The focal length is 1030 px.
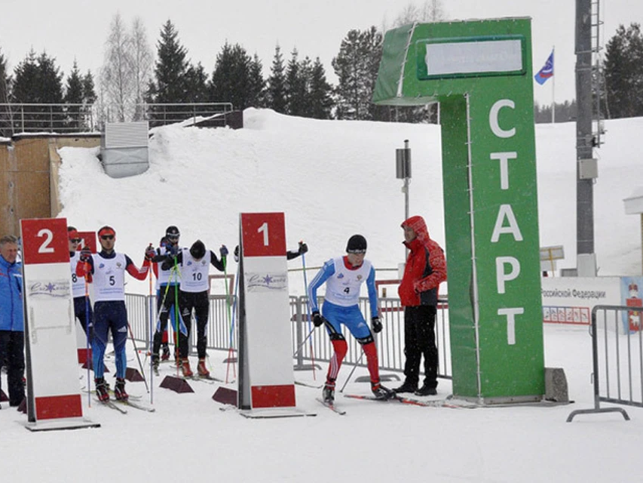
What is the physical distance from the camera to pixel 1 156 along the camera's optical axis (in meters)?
38.4

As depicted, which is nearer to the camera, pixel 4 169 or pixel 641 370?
pixel 641 370

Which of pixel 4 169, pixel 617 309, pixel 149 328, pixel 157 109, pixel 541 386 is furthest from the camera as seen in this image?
pixel 157 109

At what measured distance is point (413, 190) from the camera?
41965 millimetres

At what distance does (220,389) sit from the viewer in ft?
38.5

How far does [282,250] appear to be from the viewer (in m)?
11.0

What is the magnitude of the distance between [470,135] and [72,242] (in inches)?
244

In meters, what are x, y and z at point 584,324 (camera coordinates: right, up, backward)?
(4.95, -1.57, -19.44)

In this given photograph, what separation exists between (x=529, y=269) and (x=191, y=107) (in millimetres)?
51490

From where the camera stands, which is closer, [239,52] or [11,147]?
[11,147]

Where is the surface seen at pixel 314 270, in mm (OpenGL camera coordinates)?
(-214, -917, -32562)

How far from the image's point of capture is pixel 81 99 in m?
65.2

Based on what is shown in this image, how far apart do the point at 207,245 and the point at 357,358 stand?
20.0 m

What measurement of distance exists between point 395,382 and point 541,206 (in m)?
30.5

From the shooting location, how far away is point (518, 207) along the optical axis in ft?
36.2

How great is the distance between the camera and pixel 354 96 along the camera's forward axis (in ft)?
243

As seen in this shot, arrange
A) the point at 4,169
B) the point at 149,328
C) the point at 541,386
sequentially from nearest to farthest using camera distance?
the point at 541,386 → the point at 149,328 → the point at 4,169

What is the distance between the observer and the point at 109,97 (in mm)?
70838

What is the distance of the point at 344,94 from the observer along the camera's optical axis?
74.3m

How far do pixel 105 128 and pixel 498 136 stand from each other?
29488 millimetres

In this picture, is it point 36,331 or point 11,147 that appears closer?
point 36,331

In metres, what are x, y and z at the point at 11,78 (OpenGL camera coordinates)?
(-20.14, 10.61, -66.86)

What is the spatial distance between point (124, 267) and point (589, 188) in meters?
11.2
